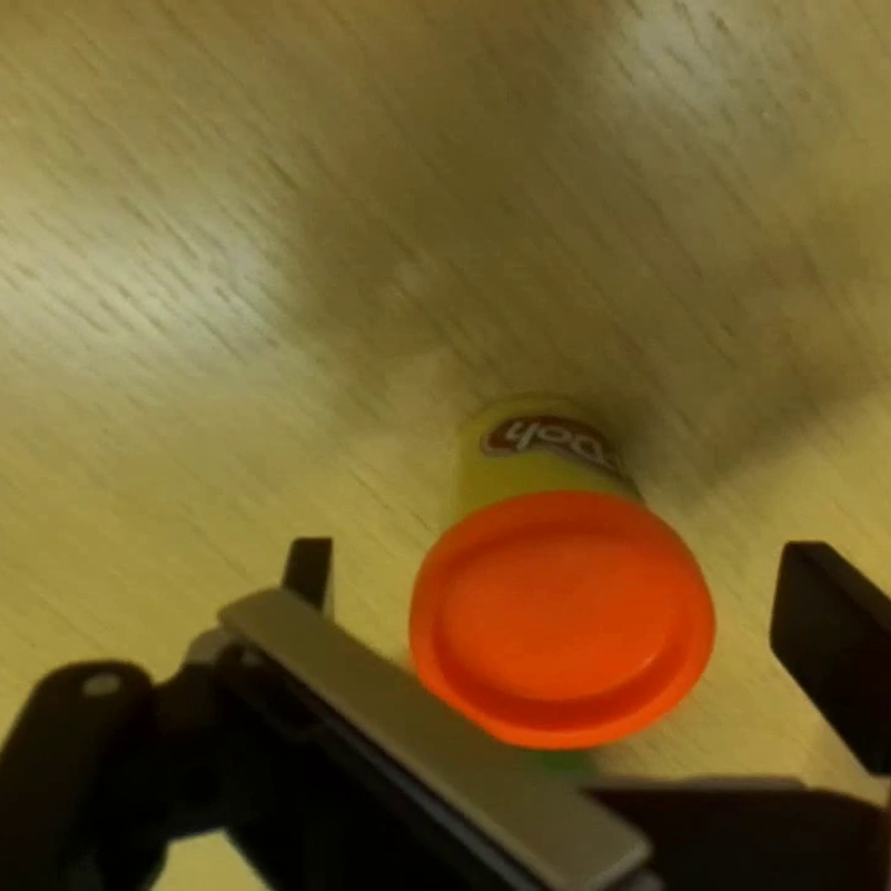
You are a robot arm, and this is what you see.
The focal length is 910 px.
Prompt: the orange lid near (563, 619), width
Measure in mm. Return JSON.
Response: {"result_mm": 50}

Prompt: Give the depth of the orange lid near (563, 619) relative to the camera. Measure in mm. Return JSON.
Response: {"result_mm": 153}

